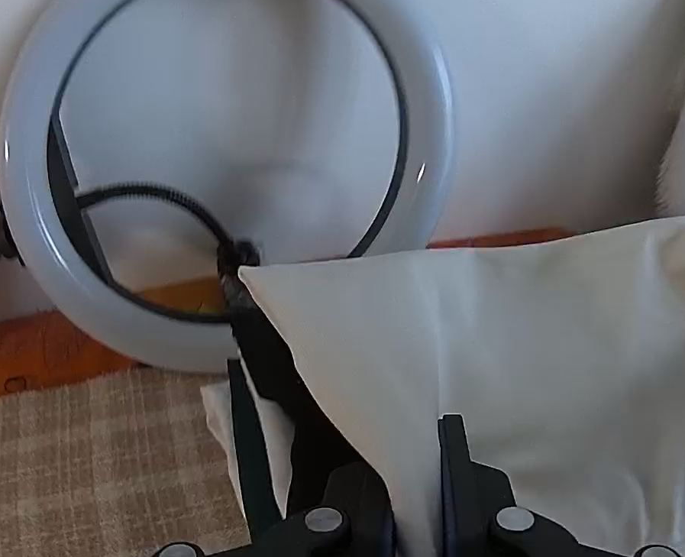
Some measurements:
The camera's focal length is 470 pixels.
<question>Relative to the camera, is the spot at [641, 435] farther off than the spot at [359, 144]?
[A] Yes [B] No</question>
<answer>B</answer>
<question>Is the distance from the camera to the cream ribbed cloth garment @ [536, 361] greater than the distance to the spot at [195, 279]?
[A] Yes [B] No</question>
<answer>B</answer>
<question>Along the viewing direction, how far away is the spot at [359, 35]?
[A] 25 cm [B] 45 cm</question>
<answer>A</answer>
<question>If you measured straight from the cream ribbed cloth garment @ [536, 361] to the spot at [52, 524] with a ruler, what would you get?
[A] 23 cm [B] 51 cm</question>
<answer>A</answer>
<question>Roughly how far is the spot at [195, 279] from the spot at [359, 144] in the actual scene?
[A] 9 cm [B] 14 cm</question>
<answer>B</answer>
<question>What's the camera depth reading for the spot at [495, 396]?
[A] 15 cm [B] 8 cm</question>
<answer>A</answer>
